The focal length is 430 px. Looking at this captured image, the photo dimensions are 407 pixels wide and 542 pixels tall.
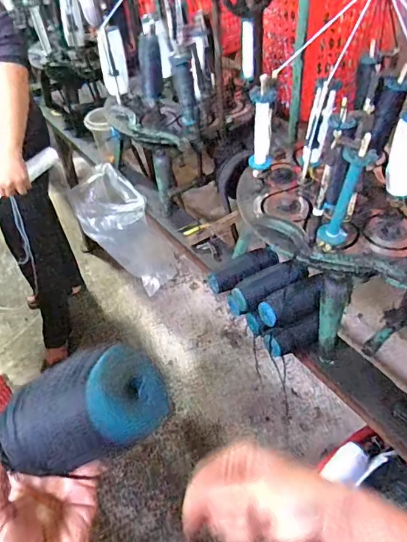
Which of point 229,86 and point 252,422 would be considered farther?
point 252,422

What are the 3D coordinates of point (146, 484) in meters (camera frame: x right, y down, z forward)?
(-0.181, 0.671, 1.355)

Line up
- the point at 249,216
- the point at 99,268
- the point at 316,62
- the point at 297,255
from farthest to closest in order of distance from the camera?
1. the point at 99,268
2. the point at 316,62
3. the point at 249,216
4. the point at 297,255

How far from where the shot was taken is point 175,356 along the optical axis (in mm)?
1655

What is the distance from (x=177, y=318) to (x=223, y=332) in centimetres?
21.2

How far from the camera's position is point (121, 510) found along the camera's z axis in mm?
1306

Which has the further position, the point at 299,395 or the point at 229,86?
the point at 299,395

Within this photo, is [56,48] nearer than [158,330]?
Yes

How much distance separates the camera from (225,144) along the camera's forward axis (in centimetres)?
106.4

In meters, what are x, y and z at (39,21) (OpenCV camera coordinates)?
(-0.511, -0.777, 1.338)

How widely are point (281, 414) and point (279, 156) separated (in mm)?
896

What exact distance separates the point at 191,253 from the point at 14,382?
3.470ft

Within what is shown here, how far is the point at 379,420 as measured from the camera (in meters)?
0.747

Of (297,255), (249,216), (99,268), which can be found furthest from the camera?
(99,268)

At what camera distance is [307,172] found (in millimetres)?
857

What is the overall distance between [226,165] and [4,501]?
0.887 meters

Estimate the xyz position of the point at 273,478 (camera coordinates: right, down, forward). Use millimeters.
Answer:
(57, 170, 352)

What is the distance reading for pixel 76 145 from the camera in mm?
1548

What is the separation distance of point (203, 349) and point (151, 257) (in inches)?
18.89

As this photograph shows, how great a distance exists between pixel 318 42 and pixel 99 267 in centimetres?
133.2

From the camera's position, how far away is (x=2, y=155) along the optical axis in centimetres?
104.7

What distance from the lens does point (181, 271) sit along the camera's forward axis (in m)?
1.983

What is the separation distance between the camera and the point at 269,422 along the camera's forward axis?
4.814ft
